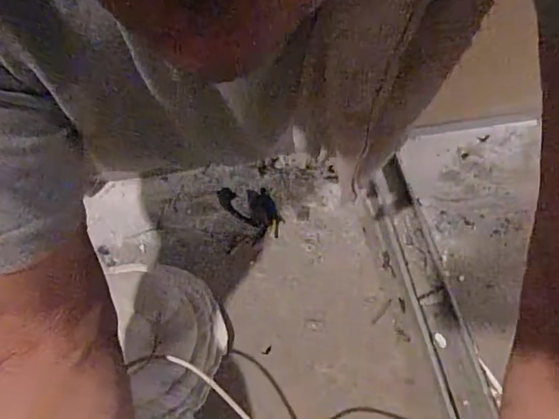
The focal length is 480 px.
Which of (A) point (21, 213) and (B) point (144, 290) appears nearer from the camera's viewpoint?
(A) point (21, 213)

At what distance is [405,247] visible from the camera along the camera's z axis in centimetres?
57.7

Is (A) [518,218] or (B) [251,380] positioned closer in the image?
(B) [251,380]

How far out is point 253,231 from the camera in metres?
0.567

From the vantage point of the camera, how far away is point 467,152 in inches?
25.82

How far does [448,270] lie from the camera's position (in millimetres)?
569

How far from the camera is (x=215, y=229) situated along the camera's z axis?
56.2 centimetres

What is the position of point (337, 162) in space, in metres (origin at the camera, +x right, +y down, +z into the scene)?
(0.073, -0.059, 0.614)

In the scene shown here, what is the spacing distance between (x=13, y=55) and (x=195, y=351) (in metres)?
0.368

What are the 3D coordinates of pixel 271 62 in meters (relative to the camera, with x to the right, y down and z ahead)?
(-0.005, -0.101, 0.330)

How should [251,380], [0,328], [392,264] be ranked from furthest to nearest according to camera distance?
[392,264]
[251,380]
[0,328]

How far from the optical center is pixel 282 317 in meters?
0.530

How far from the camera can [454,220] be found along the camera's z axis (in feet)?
1.987

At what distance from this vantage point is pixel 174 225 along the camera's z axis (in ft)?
1.846

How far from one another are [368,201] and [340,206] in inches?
1.36

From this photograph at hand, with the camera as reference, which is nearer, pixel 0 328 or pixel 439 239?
pixel 0 328

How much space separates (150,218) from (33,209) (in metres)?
0.335

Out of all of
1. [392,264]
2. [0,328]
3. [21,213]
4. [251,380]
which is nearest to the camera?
[21,213]

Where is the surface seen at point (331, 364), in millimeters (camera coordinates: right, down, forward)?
(55, 164, 515)

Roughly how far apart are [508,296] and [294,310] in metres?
0.244

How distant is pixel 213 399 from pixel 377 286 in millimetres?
219

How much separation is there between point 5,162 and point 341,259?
0.414 meters

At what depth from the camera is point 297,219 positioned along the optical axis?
0.582 metres
